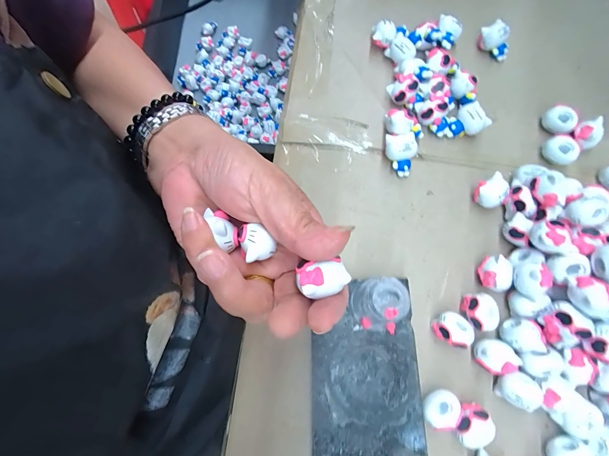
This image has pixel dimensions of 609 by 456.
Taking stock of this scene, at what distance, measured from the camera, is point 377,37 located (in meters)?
0.292

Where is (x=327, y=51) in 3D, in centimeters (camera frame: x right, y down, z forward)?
(2.3, -17.6, 30.3)

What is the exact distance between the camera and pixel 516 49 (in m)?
0.486

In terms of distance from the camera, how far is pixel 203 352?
0.866ft

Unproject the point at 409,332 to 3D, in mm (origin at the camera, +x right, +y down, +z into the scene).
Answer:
(75, 75, 219)

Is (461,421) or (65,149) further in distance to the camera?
(461,421)

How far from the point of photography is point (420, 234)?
10.04 inches

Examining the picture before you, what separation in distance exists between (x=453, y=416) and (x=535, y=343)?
0.254 ft

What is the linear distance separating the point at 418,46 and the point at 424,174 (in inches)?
4.99

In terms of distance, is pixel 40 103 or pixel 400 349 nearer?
pixel 40 103

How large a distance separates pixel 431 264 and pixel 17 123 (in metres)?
0.271

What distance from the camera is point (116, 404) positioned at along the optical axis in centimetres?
17.3

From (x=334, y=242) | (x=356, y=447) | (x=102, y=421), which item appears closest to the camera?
(x=334, y=242)

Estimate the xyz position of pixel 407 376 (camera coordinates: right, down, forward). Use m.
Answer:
(0.071, 0.102, 0.210)

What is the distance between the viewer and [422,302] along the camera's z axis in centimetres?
24.1

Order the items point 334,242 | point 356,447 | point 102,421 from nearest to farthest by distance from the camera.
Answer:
point 334,242 → point 102,421 → point 356,447

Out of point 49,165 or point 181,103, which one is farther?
point 181,103

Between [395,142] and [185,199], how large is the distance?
6.80 inches

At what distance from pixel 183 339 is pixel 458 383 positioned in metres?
0.216

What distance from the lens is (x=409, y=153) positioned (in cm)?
25.3

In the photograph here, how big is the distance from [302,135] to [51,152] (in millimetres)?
187

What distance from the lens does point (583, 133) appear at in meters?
0.269

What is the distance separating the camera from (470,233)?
259mm
